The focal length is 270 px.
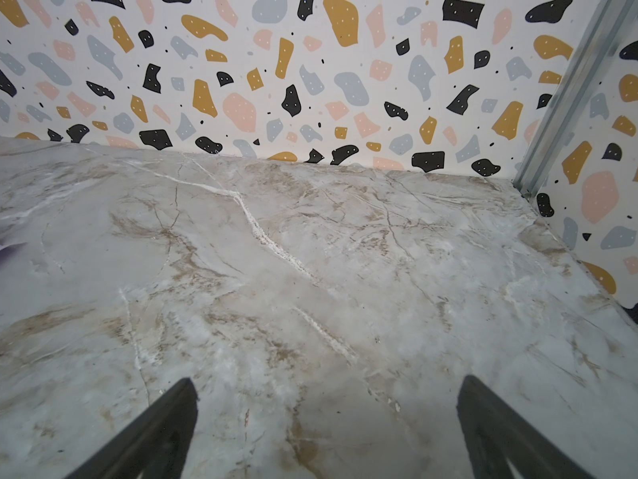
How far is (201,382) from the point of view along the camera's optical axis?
0.19 metres

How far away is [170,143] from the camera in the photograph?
0.51m

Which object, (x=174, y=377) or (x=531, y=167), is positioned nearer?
(x=174, y=377)

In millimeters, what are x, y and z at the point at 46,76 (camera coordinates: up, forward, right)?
(257, 468, -457)

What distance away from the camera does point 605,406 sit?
7.15 inches

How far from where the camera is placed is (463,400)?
91 mm

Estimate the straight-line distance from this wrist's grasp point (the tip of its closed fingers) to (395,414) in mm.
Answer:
113

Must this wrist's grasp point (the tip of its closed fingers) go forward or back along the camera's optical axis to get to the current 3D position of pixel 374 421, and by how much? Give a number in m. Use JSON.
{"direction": "forward", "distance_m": 0.080}

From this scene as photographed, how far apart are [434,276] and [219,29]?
0.44 meters

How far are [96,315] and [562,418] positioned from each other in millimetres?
357

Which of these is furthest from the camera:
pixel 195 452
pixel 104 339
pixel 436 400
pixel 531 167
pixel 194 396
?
pixel 531 167

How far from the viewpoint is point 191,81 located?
445mm

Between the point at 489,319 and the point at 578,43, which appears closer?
the point at 489,319

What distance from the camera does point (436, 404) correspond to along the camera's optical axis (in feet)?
0.59

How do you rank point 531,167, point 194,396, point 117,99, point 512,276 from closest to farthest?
point 194,396 → point 512,276 → point 531,167 → point 117,99

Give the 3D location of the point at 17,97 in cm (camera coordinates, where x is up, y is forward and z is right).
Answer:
(23.5, 49.4, -53.1)

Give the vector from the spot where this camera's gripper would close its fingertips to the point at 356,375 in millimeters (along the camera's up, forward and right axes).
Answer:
(-43, 101, 25)

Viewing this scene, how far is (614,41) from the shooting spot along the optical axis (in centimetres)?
32.5

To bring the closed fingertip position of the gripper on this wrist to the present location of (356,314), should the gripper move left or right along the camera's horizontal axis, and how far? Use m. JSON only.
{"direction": "right", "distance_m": 0.030}

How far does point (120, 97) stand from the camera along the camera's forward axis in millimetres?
474

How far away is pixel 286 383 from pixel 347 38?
1.375 feet

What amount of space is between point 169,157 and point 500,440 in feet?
1.69

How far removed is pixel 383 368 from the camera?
199mm

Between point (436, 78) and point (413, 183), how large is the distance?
0.15 meters

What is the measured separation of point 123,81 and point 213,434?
529 millimetres

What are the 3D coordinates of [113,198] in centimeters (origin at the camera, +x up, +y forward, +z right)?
(5.0, 36.1, -26.8)

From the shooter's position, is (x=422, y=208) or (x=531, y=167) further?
(x=531, y=167)
